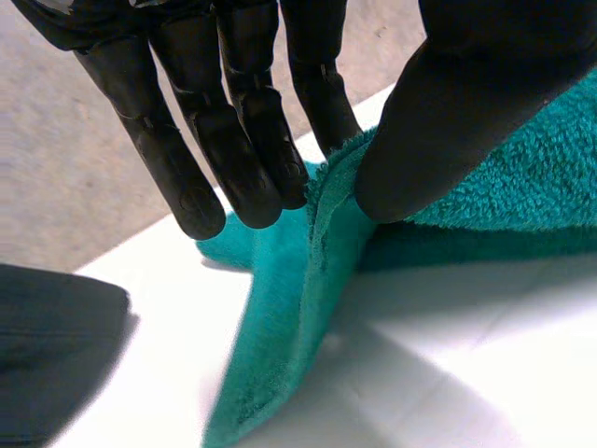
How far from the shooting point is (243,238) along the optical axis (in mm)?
283

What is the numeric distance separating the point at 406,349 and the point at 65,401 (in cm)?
19.8

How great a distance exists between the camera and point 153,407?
0.193 m

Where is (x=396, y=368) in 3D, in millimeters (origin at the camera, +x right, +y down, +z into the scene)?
(40, 58, 150)

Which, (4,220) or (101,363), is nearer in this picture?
(101,363)

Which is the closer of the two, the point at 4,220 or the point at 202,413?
the point at 202,413

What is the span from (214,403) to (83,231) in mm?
477

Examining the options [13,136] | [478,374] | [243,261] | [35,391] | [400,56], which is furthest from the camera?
[400,56]

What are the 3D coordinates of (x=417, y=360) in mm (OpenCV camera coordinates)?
(48, 55, 149)

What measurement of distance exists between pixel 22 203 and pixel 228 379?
49.0cm

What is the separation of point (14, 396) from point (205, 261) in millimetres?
166

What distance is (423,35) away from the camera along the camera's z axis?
0.811 meters

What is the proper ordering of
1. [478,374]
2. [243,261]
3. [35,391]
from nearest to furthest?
[478,374]
[35,391]
[243,261]

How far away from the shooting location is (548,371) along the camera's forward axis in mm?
124

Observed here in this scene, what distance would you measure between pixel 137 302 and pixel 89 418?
12.4cm

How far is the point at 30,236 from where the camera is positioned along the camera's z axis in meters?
0.519

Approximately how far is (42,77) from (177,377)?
498 mm

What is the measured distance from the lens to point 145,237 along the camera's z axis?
53.2cm

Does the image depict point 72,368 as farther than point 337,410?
Yes

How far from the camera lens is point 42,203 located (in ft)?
1.705

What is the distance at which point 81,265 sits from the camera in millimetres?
555

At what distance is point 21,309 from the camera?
0.210 meters

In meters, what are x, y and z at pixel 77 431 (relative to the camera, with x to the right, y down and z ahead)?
(-0.122, 0.113, 0.200)
